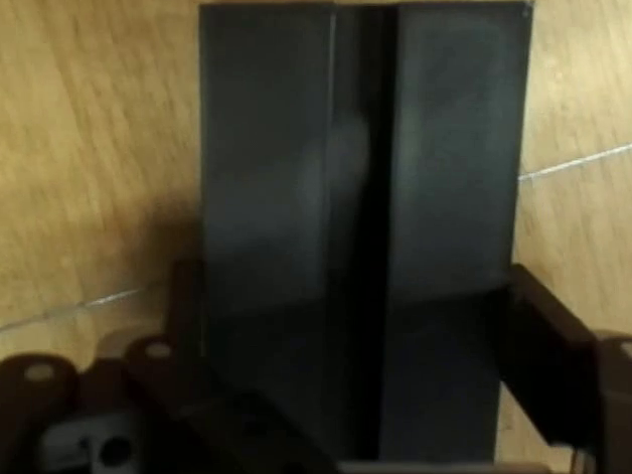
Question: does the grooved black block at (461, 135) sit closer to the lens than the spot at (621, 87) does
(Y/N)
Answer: Y

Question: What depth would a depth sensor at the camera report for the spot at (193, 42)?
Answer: Looks like 16.1cm.

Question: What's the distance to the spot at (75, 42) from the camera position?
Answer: The camera is 15.9cm from the spot at (75, 42).

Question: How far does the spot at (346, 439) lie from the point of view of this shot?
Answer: 17.1cm.

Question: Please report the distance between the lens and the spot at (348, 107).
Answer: It's about 15.3cm away.

